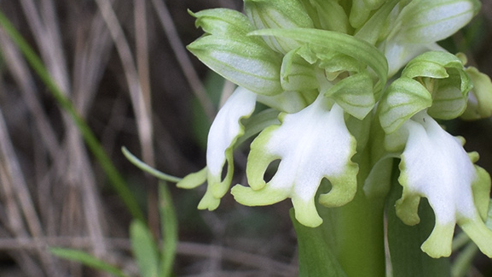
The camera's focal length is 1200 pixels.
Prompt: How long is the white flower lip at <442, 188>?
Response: approximately 3.1 cm

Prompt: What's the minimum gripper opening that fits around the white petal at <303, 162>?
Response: approximately 2.4 cm

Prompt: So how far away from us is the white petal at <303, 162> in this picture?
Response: approximately 23.4 cm

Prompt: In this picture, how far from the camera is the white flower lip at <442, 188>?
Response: approximately 23.5 cm

